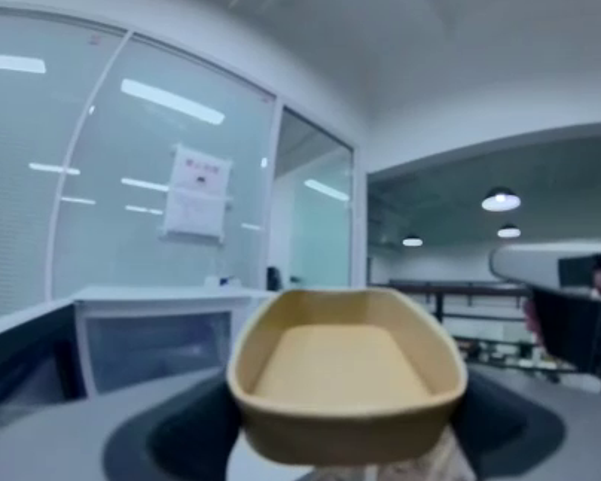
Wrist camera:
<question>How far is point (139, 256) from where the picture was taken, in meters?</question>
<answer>0.999 m.</answer>
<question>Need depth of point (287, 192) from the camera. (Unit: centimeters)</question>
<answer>205.0 cm.</answer>
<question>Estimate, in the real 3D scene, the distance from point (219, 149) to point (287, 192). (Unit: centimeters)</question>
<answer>85.4 cm.</answer>
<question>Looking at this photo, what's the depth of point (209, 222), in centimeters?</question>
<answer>122.4 cm.</answer>
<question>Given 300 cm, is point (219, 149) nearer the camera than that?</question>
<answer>Yes.</answer>
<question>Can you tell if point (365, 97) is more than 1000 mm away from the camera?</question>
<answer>Yes.</answer>
